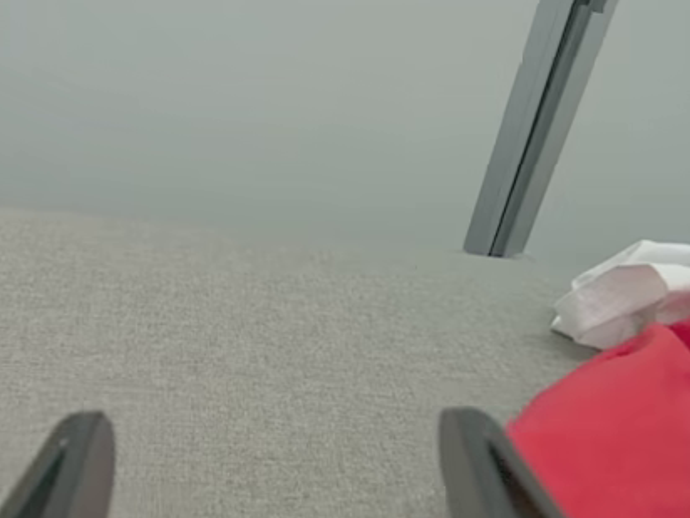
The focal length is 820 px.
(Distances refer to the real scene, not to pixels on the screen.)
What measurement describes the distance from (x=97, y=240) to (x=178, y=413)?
15.6 cm

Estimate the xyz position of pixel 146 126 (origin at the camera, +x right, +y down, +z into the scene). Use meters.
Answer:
(-0.167, -0.109, 0.699)

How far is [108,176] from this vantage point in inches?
28.13

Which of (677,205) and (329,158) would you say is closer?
(329,158)

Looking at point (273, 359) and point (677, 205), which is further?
point (677, 205)

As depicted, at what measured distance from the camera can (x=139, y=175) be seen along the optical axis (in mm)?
719

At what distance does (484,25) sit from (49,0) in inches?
13.59

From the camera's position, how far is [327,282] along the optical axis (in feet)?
1.335

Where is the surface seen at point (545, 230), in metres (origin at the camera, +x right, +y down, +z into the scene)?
(0.188, -0.025, 0.816)

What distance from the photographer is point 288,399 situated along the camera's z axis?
0.998ft

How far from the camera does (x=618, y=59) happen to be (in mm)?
745

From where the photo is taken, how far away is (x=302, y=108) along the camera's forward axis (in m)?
0.713

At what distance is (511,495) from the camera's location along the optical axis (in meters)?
0.089

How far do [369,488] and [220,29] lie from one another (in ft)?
1.608

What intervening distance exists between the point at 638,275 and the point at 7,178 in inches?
21.40

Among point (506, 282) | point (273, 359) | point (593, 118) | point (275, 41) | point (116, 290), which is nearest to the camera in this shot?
point (273, 359)

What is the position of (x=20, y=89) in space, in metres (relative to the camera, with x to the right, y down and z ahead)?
(-0.262, -0.135, 0.669)

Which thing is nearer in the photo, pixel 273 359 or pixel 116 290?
pixel 273 359

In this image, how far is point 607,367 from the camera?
304 mm

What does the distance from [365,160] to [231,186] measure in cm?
12.0

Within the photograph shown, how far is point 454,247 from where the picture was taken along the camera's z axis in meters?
0.800

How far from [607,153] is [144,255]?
1.702 ft

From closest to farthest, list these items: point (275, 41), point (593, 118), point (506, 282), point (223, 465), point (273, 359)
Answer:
point (223, 465), point (273, 359), point (506, 282), point (275, 41), point (593, 118)
